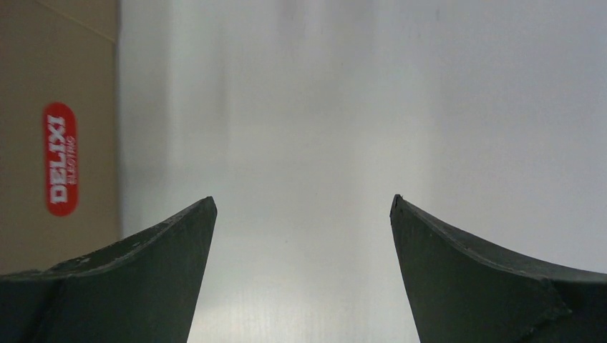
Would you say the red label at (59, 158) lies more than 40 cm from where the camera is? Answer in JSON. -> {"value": false}
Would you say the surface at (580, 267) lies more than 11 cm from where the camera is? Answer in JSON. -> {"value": true}
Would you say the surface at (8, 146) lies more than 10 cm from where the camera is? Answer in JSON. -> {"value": true}
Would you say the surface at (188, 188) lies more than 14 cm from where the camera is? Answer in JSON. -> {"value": true}
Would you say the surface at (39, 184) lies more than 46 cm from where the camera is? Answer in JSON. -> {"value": false}
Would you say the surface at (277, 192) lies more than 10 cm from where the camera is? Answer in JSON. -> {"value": true}
